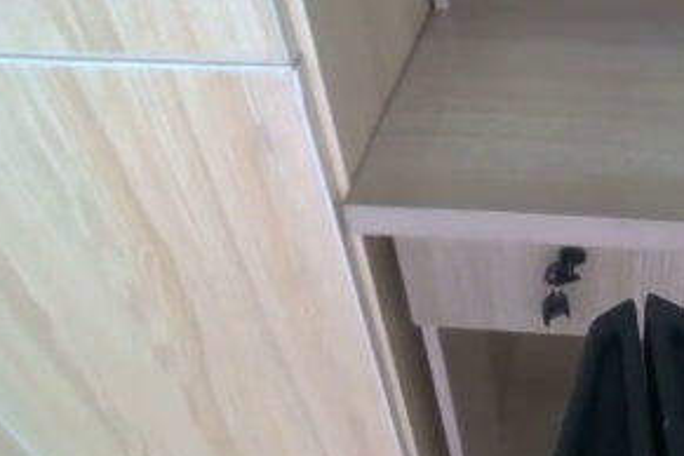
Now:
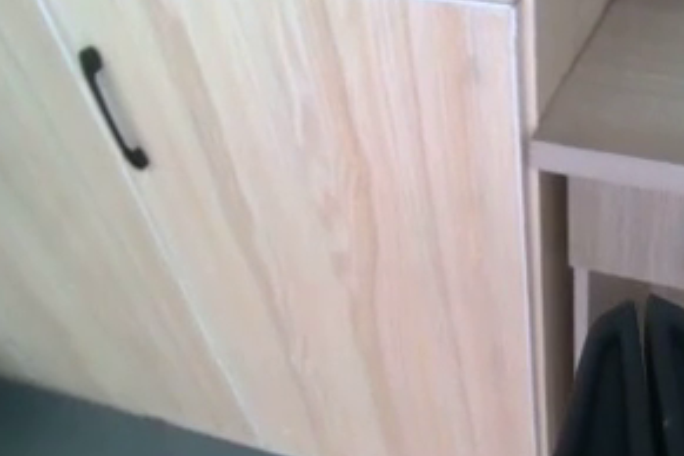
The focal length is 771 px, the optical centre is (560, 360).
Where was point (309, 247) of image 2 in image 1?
[123, 343]
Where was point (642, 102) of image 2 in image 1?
[462, 145]
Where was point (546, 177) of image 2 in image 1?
[370, 241]
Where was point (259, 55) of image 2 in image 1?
[13, 147]
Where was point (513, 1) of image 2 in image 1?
[292, 61]
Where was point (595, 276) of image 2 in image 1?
[445, 331]
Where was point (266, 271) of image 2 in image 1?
[81, 373]
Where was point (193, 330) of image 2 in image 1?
[12, 444]
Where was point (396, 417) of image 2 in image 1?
out of view
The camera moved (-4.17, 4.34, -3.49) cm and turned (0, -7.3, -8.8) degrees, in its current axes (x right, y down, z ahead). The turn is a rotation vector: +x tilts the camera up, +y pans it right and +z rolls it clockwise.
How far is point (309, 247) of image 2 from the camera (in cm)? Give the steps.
Match in image 1: (123, 343)
Lens distortion: small
Without the rotation = (123, 343) rotated by (0, 7.3, 8.8) degrees = (251, 289)
Shift in x = 251 - 309 = -58 px
Pixels from centre = 251 - 560 = -309 px
Depth = (focal length * move right - pixels from centre * move ahead) / shift = (771 * (-4.17) - (-309) * (-3.49)) / (-58) = (-3215.07 - 1078.41) / (-58) = -4293.48 / (-58) = 74.0 cm
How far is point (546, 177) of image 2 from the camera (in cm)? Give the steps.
Match in image 1: (370, 241)
Lens distortion: small
Without the rotation = (370, 241) rotated by (0, 7.3, 8.8) degrees = (491, 224)
Shift in x = 491 - 546 = -55 px
Pixels from centre = 491 - 560 = -69 px
Depth = (focal length * move right - pixels from centre * move ahead) / shift = (771 * (-4.17) - (-69) * (-3.49)) / (-55) = (-3215.07 - 240.81) / (-55) = -3455.88 / (-55) = 62.8 cm
